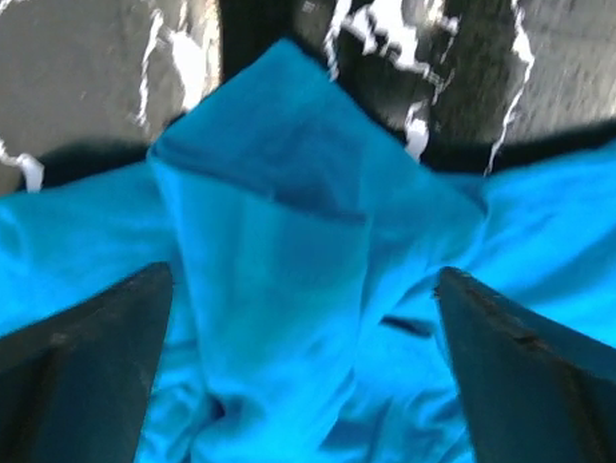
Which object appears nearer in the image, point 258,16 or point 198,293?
point 258,16

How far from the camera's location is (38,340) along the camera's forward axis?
0.294ft

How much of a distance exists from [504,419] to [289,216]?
78 millimetres

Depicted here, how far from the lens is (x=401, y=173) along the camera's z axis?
0.500ft

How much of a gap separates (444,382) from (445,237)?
0.09 meters

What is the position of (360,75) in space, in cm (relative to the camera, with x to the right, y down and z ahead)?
(1.5, -4.4, 14.5)

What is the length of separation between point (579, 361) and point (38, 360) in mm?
84

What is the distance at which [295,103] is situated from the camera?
14.7 cm

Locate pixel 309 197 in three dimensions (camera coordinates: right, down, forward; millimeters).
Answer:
(0, -10, 152)

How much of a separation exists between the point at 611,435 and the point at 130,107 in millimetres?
145

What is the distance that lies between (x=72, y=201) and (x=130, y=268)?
0.094ft

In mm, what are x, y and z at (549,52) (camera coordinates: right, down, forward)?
(65, -48, 136)

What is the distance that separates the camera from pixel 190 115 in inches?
6.00

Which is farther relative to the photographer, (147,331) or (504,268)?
(504,268)

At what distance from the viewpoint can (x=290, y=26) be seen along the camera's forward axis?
0.14 meters

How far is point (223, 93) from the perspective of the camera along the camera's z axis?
0.15m

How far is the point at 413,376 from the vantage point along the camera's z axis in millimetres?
223

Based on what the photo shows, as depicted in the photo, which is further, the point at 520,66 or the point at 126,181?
the point at 126,181

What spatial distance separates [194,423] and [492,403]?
0.376ft

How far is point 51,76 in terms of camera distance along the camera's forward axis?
15.4 centimetres

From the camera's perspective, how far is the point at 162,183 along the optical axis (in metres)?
0.15
